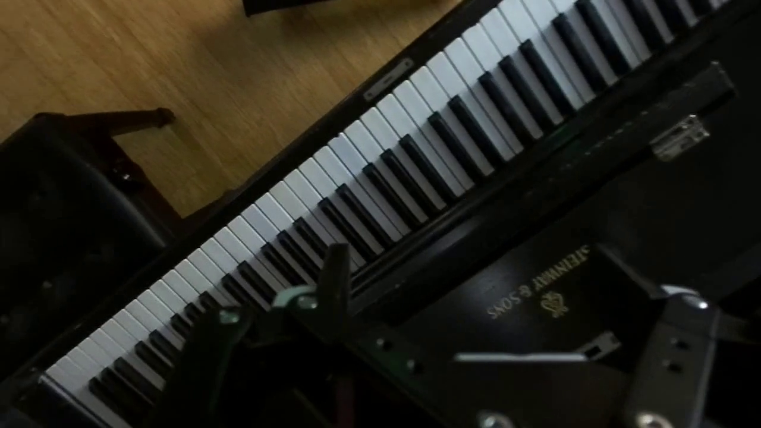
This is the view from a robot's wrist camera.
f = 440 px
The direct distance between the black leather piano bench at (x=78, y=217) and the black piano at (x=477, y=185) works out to 30 inches.
